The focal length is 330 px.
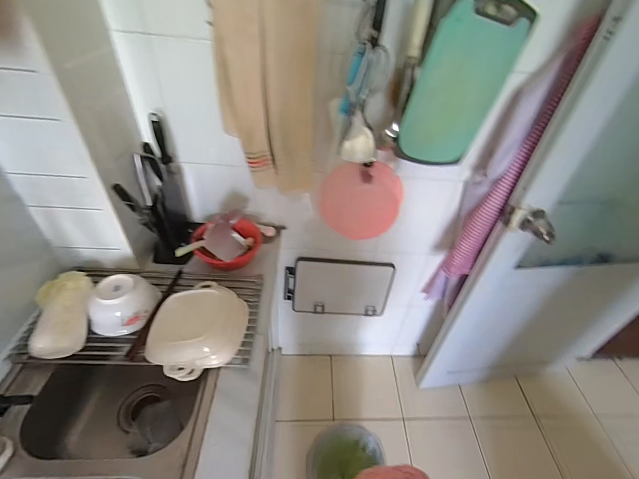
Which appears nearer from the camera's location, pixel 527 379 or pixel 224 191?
pixel 224 191

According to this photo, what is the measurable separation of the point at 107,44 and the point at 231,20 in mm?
336

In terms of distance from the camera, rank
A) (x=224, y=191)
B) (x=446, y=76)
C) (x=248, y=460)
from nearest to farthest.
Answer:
(x=248, y=460)
(x=446, y=76)
(x=224, y=191)

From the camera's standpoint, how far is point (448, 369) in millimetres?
1288

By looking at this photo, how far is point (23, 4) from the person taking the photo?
1.723 ft

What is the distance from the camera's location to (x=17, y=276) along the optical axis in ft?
2.41

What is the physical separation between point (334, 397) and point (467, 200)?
1.02 metres

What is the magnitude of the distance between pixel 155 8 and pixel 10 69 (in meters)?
0.30

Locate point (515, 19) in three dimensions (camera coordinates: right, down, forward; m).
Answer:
(0.378, -0.423, 0.617)

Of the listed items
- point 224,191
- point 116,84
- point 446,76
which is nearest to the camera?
point 446,76

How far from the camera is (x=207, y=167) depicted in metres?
0.95

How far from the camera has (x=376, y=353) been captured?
1.56 metres

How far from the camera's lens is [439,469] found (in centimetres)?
129.2

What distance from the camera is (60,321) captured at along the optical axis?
696 millimetres

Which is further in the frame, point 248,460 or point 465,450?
point 465,450

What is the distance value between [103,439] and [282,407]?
28.37 inches

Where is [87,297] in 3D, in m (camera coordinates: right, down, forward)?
(-0.509, 0.129, 0.749)

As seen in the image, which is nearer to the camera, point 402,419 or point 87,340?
point 87,340

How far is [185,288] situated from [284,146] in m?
0.43

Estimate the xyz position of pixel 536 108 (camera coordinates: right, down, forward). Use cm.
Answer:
(50.7, -30.6, 73.9)

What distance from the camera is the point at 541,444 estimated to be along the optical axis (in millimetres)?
1303

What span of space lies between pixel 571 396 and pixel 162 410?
1.82 meters

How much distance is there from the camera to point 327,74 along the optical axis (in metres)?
0.75
